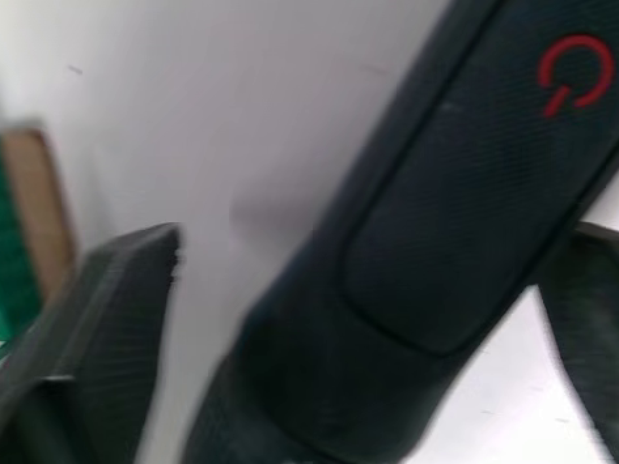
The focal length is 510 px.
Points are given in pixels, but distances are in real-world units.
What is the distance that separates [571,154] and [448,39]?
26 mm

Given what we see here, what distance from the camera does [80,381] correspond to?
0.06 metres

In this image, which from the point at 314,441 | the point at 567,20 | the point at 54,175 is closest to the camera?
the point at 567,20

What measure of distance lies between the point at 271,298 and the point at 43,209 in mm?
66

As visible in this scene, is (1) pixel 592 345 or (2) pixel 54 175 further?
(2) pixel 54 175

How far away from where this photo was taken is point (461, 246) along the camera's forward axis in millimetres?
78

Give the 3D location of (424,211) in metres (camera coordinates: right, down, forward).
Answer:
(0.017, -0.003, 0.076)

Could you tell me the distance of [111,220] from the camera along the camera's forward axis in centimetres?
11.8

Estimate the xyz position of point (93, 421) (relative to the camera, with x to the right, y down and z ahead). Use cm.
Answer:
(-2.7, 2.4, 6.6)

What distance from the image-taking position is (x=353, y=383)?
0.282 feet

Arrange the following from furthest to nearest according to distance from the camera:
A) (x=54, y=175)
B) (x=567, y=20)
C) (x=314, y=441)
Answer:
(x=54, y=175), (x=314, y=441), (x=567, y=20)

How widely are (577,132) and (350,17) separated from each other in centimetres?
4.5

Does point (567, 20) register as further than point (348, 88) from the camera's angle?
No

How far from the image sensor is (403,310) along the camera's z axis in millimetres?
81

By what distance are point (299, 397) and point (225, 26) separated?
0.231 feet

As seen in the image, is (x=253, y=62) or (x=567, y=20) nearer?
(x=567, y=20)

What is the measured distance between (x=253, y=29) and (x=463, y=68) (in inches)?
1.80

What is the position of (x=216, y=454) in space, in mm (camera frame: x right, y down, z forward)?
(-17, 40, 93)

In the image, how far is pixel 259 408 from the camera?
0.09 meters

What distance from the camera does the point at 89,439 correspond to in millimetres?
65

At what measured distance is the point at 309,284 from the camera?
0.273ft

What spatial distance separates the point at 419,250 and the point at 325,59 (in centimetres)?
4.2

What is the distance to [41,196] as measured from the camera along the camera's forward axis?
0.389 ft
